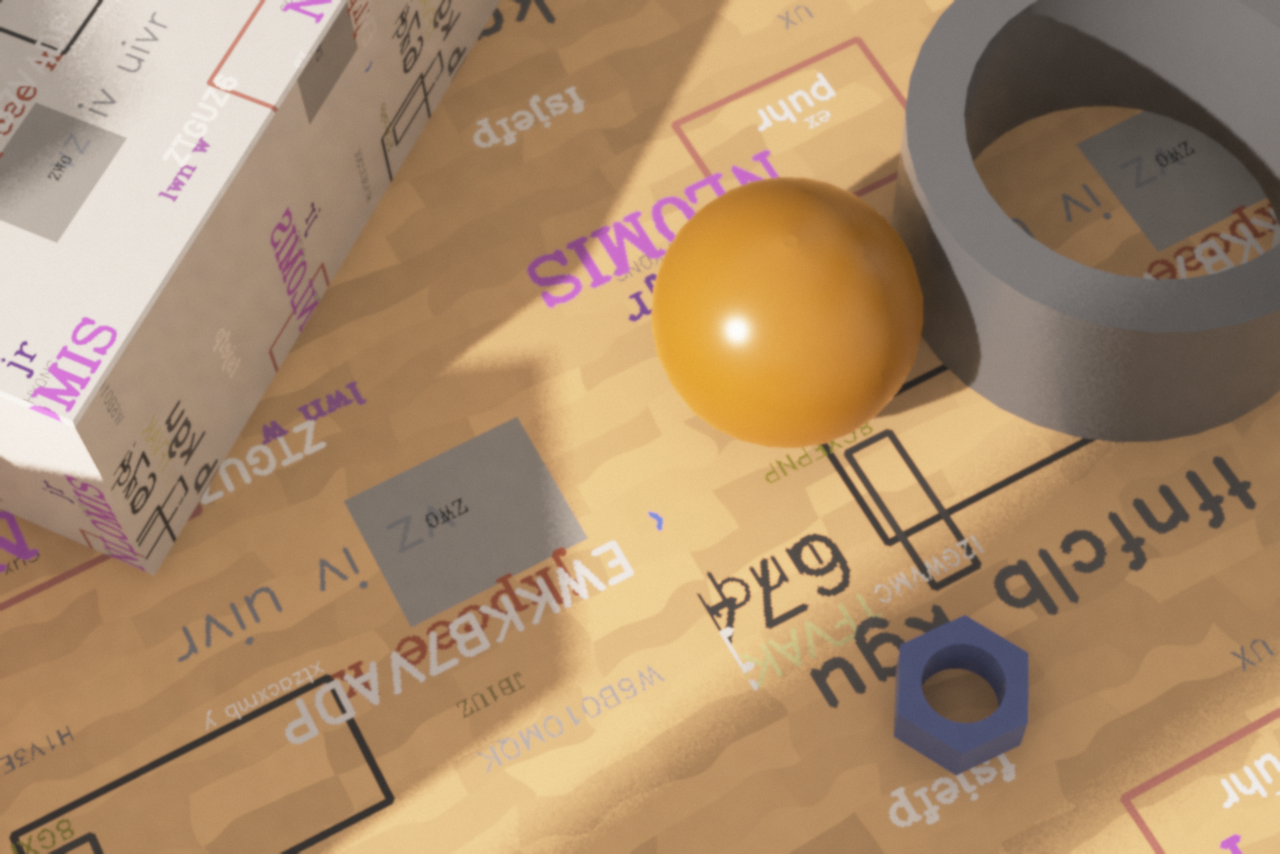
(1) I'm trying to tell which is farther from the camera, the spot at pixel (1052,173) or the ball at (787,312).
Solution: The spot at pixel (1052,173)
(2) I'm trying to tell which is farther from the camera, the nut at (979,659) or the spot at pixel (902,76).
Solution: The spot at pixel (902,76)
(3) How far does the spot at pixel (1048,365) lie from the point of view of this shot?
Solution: Approx. 0.480 metres
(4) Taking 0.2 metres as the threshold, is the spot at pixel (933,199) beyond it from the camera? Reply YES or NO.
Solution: YES
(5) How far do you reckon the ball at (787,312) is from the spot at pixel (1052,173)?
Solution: Approx. 0.107 metres
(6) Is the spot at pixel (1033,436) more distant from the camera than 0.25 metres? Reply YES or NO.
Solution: YES
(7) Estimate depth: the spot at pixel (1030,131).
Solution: Approx. 0.539 metres
